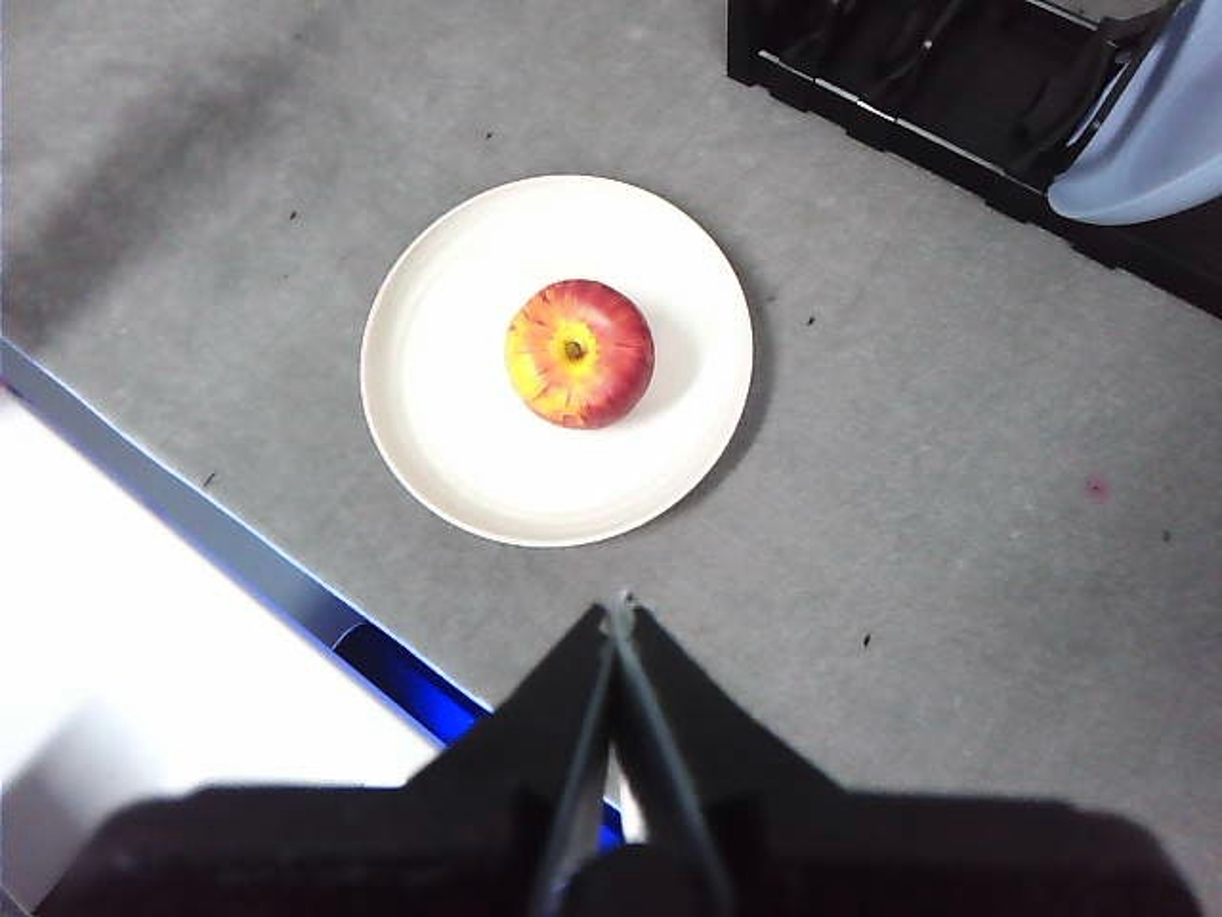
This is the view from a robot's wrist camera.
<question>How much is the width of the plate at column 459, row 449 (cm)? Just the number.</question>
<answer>19.9</answer>
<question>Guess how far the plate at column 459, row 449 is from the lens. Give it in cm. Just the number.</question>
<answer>44.1</answer>
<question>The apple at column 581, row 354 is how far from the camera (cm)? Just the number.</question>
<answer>39.9</answer>
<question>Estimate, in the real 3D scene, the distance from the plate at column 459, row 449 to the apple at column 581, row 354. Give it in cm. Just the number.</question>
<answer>8.9</answer>
